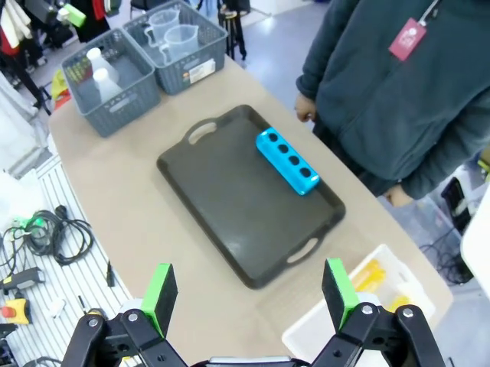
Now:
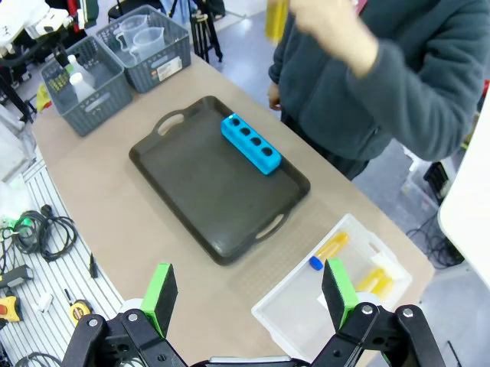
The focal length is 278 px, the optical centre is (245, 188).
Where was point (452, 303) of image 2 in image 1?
[457, 322]
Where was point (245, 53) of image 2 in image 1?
[269, 53]
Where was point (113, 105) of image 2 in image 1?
[140, 107]
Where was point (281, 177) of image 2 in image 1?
[316, 199]
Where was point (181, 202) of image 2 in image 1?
[212, 219]
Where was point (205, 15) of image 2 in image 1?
[234, 12]
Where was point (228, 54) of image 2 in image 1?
[252, 53]
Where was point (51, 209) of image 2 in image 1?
[66, 211]
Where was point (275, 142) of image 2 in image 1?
[311, 161]
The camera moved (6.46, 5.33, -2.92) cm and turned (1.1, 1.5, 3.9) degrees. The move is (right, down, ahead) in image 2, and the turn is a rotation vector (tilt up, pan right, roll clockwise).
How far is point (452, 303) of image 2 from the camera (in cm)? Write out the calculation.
In image 1: (457, 322)
Lens distortion: too large to triangulate
Depth ~ 132.5 cm
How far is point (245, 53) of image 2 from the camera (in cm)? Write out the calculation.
In image 1: (269, 53)
Lens distortion: too large to triangulate
Depth ~ 213.8 cm
